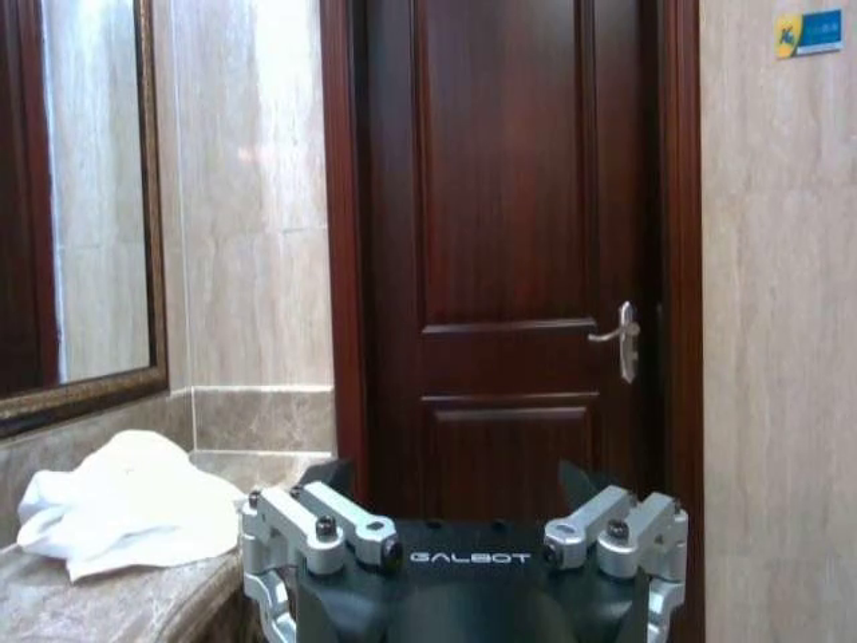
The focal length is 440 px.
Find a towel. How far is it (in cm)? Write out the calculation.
Pixel: (121, 504)
Endpoints: (118, 433), (136, 565)
Apparent size = √((136 − 118)² + (565 − 433)²) = 133 px
Actual size ≈ 20.2 cm
Depth = focal length × actual size ÷ apparent size = 440 × 20.2 ÷ 133 = 66.8 cm
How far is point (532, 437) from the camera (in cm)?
112.3
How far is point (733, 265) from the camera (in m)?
0.94
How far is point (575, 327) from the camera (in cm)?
109.7
